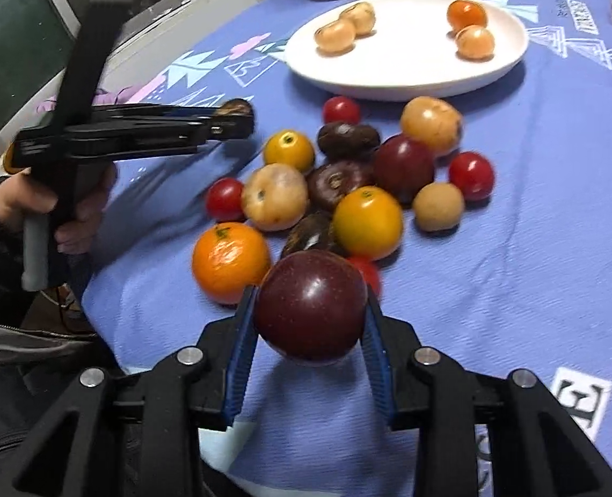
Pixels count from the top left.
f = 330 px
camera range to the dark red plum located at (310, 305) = 3.8 inches.
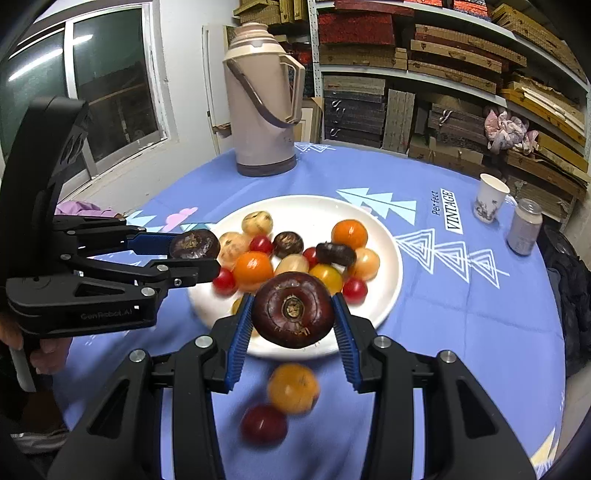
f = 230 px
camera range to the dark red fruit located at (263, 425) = 5.0 inches.
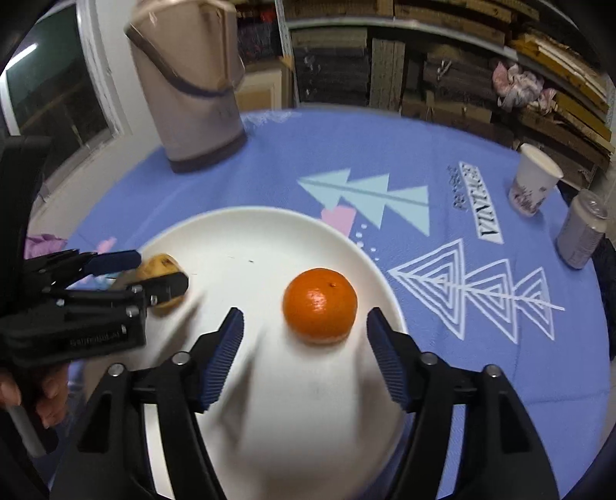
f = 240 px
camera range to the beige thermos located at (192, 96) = 10.1 inches.
